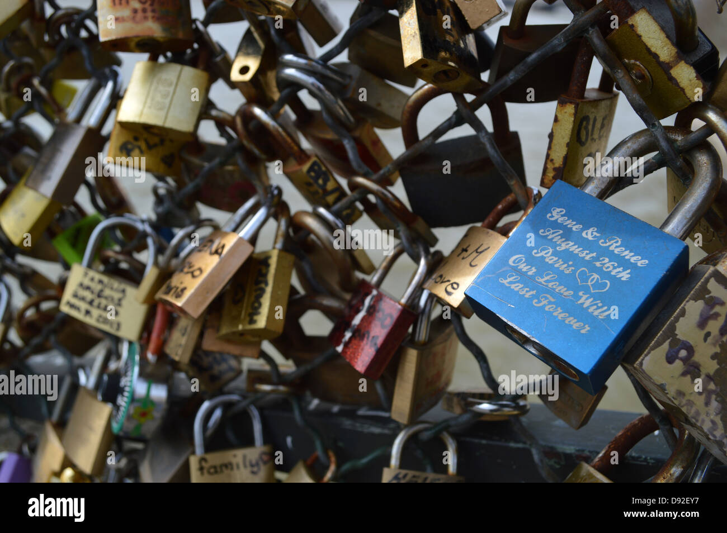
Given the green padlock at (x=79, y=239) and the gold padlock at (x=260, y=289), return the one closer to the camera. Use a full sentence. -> Of the green padlock at (x=79, y=239) and the gold padlock at (x=260, y=289), the camera is closer to the gold padlock.
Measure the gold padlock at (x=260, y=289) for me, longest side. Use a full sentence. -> The estimated length of the gold padlock at (x=260, y=289) is 5.9 cm.
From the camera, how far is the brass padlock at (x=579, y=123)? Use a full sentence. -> Along the camera's viewing axis, the brass padlock at (x=579, y=123) is 37.6 cm out.
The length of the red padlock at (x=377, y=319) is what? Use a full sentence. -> Tip to tip, the red padlock at (x=377, y=319) measures about 6.0 cm.
